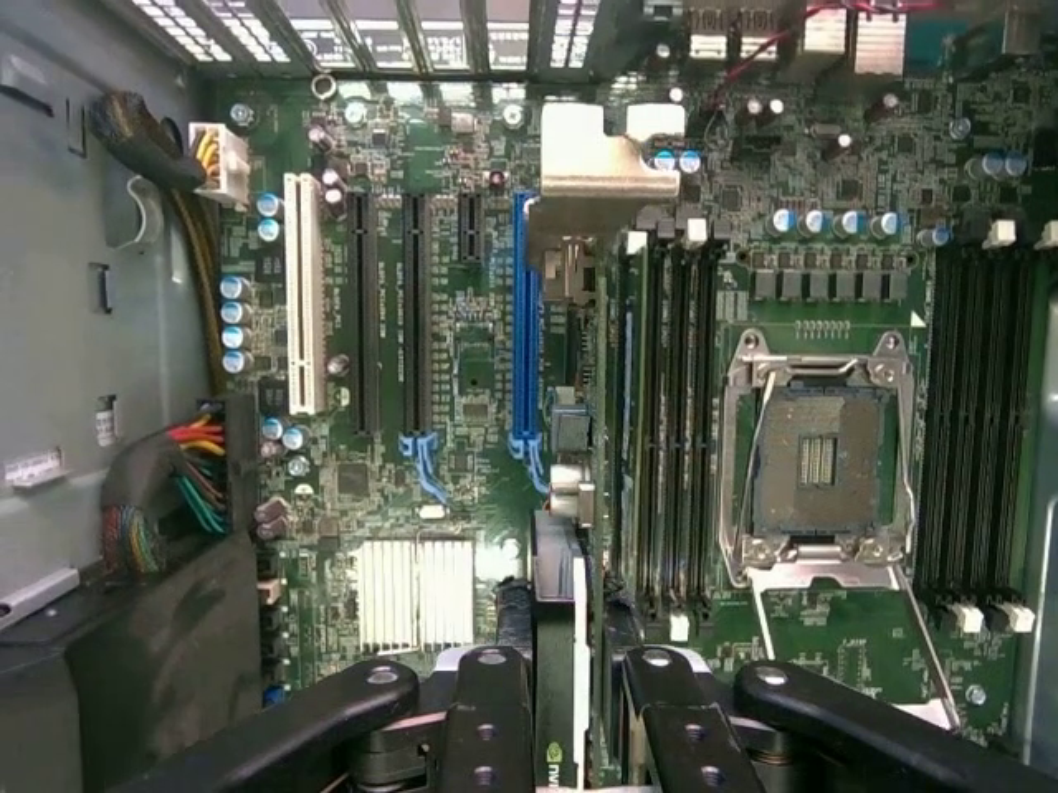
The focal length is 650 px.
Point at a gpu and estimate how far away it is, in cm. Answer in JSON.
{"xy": [559, 597], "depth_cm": 13.1}
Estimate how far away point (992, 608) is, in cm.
25.1
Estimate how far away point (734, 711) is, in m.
0.097
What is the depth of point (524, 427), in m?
0.248
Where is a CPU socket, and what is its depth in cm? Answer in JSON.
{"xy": [824, 456], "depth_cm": 25.6}
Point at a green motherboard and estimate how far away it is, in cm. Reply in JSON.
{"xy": [470, 415], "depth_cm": 25.1}
